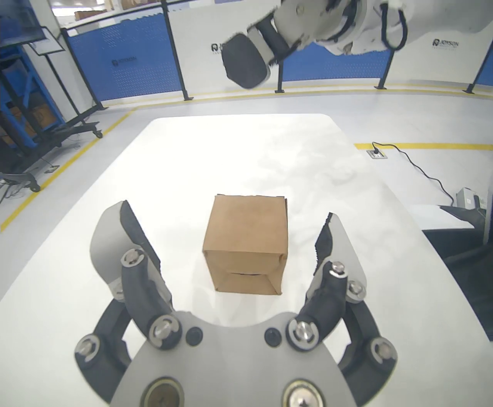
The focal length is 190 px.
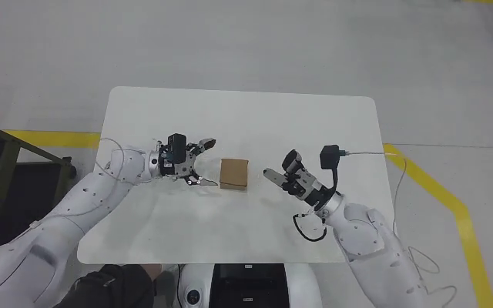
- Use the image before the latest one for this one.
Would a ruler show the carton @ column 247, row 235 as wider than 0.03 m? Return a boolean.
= True
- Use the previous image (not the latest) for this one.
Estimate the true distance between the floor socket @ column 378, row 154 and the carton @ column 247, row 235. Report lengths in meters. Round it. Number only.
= 1.77
